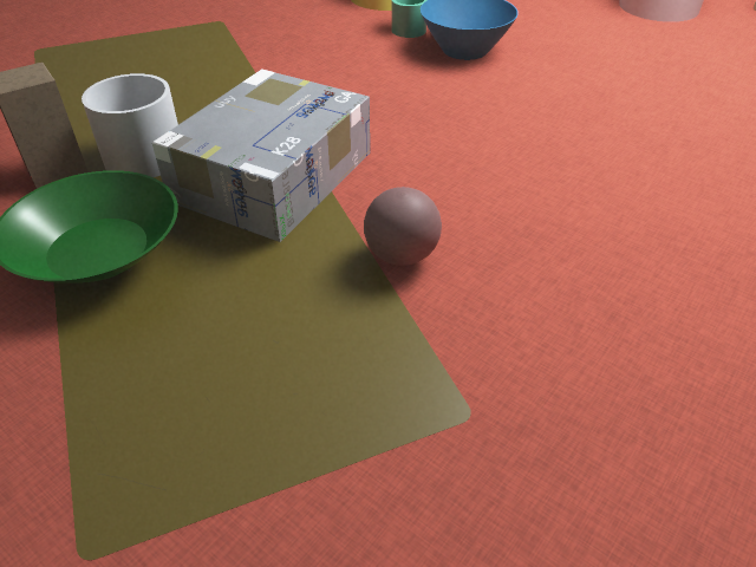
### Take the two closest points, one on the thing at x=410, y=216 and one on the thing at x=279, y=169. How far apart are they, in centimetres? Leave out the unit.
5.7

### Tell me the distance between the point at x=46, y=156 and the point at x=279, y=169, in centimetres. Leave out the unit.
19.8

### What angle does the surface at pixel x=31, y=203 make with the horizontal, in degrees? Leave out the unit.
49

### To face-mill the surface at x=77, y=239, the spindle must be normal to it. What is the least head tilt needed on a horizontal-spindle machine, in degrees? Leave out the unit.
90

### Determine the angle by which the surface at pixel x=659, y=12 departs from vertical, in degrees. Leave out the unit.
1

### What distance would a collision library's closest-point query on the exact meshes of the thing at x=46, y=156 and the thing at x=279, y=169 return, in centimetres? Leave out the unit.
8.1

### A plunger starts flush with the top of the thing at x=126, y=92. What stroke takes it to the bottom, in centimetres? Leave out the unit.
5.5

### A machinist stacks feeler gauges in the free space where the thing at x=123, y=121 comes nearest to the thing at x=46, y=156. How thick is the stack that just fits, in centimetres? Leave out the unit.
1.4

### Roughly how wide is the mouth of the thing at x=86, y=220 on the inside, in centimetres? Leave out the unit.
11.4

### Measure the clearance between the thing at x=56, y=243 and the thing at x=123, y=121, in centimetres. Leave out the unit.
3.4

